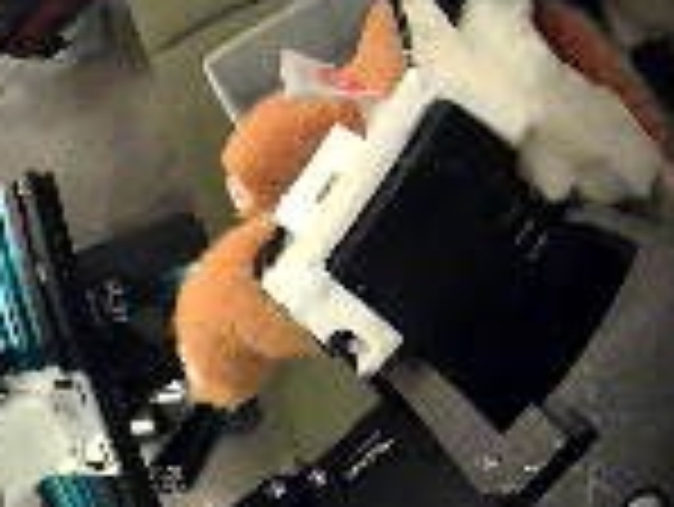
The point at (6, 387) or the point at (97, 70): which one is farther away from the camera? -> point at (97, 70)
If I'm looking through this camera, how far away is the point at (2, 88)? Answer in m. Just the number. -> 0.935
Give me the direct distance from the point at (6, 387) to the point at (6, 495). Answer in m. Just the number. -> 0.172
How far does the camera sit from the point at (20, 246)? Answer in m. Just the number. -> 0.270
In this image, which is closer: the point at (92, 169) or the point at (6, 495)? -> point at (6, 495)
The point at (74, 106): more than 0.4 meters from the lens or not? -> yes
